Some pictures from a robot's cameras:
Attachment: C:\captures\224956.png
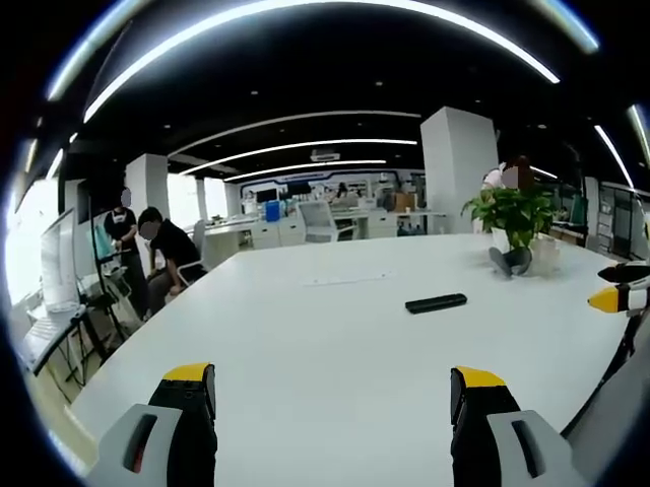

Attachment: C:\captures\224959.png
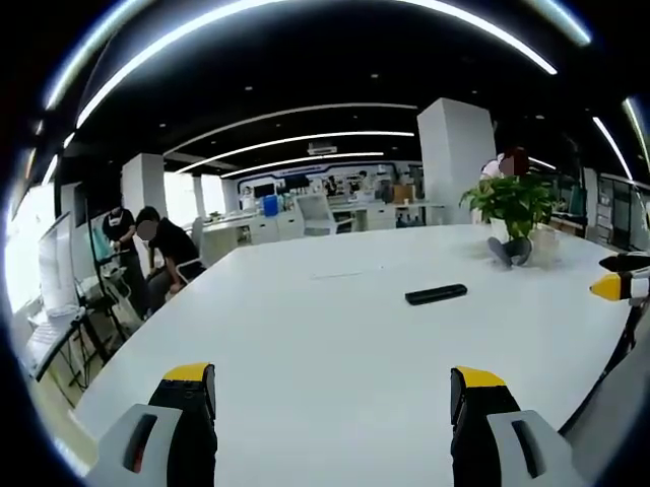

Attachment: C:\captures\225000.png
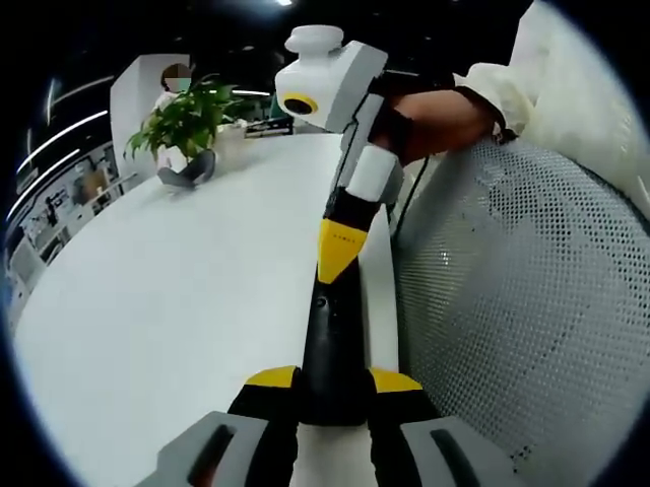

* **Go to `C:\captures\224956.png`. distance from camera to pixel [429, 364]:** 10.7 inches
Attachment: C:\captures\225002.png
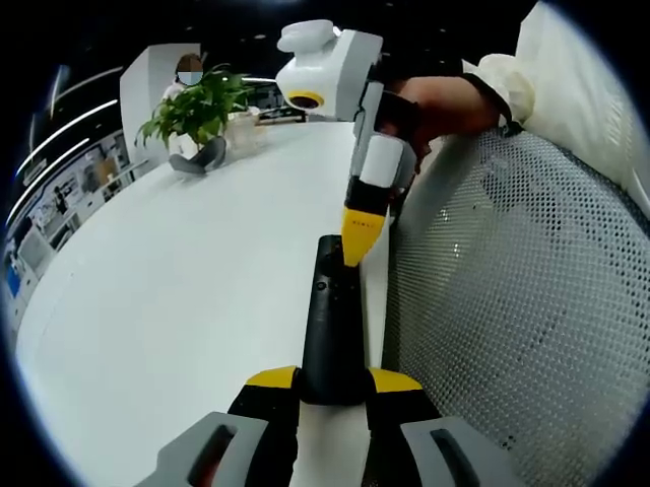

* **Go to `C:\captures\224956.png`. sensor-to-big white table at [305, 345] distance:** 13.7 inches
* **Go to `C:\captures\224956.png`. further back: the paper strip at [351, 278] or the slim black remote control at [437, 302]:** the paper strip
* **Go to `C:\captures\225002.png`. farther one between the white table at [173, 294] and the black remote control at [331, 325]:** the white table
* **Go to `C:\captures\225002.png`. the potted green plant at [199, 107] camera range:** 14.9 inches
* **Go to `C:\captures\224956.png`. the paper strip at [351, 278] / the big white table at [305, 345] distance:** 12.6 inches
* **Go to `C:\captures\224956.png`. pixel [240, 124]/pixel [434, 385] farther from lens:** pixel [240, 124]
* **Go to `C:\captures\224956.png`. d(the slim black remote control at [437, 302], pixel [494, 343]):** 6.5 inches
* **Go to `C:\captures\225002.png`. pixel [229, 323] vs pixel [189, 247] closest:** pixel [229, 323]
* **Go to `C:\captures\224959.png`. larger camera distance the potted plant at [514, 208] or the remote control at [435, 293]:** the potted plant
